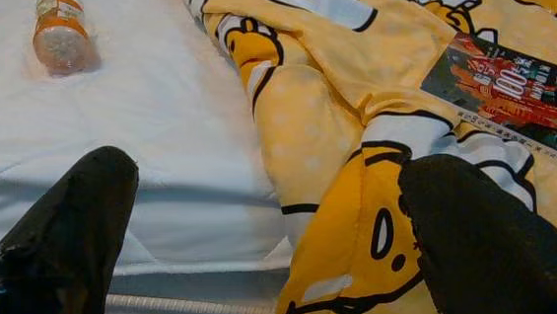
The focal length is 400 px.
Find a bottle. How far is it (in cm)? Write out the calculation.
Location: (62, 45)
Endpoints: (34, 37), (83, 23)
Apparent size = √((83 - 34)² + (37 - 23)²) = 51 px
Actual size ≈ 5.1 cm
Distance = focal length · actual size / apparent size = 400 · 5.1 / 51 = 40.0 cm
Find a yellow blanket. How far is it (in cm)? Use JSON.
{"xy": [334, 3], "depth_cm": 42.8}
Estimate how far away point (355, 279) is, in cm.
26.0
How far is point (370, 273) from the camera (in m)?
0.253
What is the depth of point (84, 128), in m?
0.375
